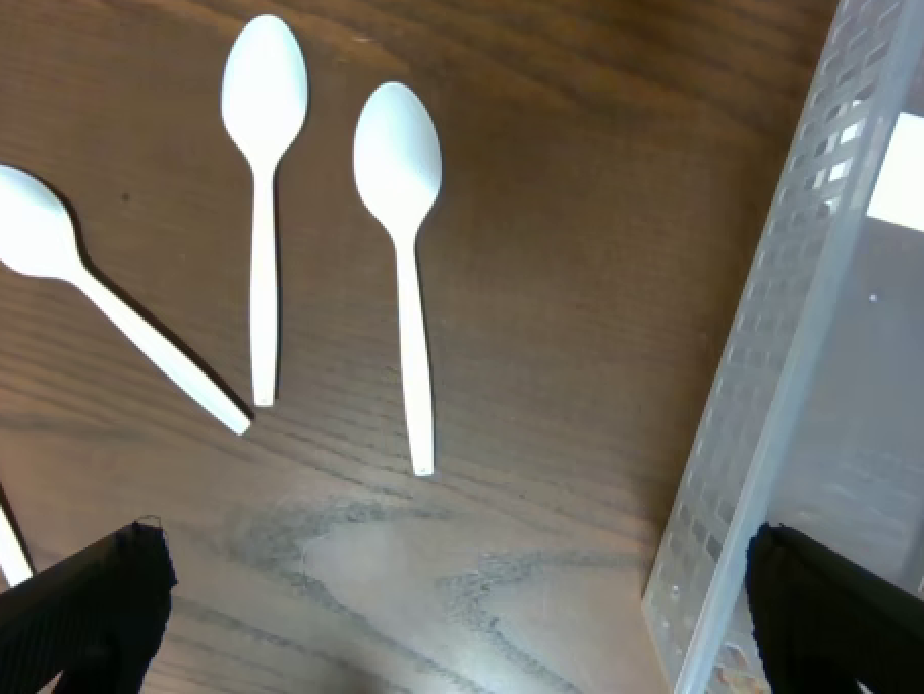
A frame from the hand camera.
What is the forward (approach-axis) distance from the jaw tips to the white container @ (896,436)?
0.161 m

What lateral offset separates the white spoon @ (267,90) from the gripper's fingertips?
0.078 m left

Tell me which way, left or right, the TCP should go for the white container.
right

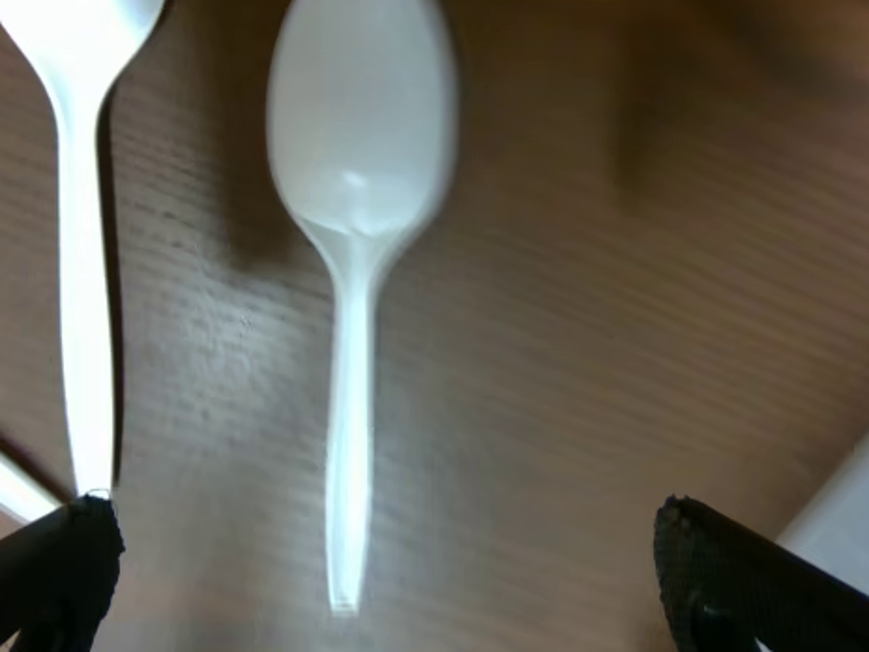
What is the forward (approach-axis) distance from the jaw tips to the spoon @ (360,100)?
0.063 m

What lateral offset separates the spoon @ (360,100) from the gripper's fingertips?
0.003 m left

